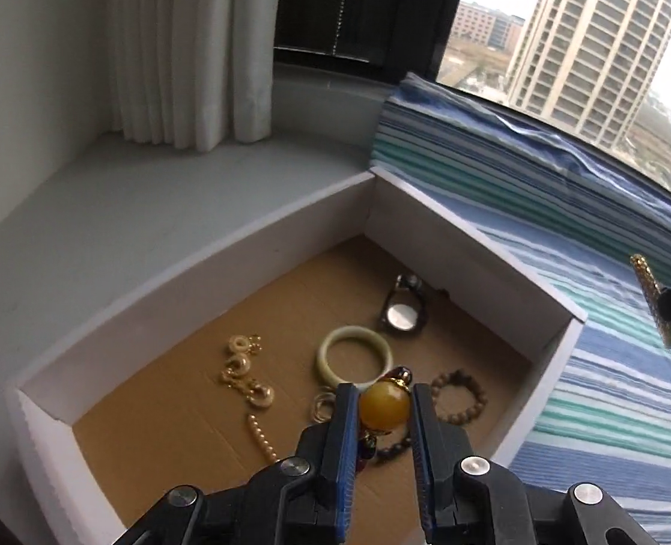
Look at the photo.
depth difference (point (593, 283) farther than point (256, 267)): 0.115 m
depth at point (348, 347): 0.392 m
closer one (point (452, 419), point (344, 232)): Point (452, 419)
point (439, 325) distance to camera: 0.423 m
